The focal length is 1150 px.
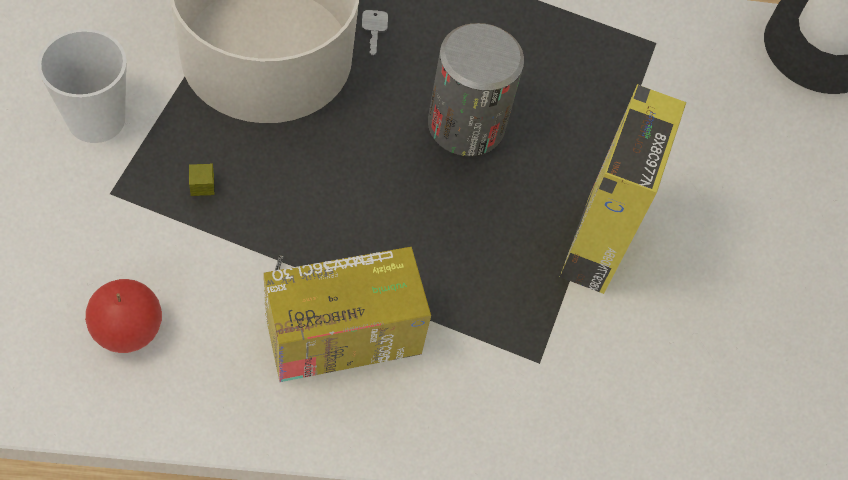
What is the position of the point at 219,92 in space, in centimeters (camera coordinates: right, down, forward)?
(-18.6, -13.4, 104.2)

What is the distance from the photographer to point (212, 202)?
1.022 meters

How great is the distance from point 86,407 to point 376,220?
295 millimetres

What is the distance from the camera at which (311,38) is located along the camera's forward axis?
112.0 centimetres

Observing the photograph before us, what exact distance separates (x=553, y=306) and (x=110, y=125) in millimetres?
425

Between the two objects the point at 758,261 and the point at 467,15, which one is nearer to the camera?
the point at 758,261

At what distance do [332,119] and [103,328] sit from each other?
0.998 ft

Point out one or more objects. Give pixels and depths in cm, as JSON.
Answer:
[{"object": "block", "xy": [201, 179], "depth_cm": 100.8}]

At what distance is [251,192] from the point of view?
40.59 inches

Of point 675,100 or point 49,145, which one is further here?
point 49,145

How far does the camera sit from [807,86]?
1.151m

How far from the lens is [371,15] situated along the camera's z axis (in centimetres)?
114.3

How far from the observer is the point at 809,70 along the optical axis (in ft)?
3.720

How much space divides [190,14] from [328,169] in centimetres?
21.1

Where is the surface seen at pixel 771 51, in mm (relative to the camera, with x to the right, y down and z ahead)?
(352, -191, 1163)

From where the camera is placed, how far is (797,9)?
1.164 meters

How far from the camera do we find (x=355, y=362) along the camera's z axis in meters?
0.947

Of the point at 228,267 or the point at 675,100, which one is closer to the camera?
the point at 675,100
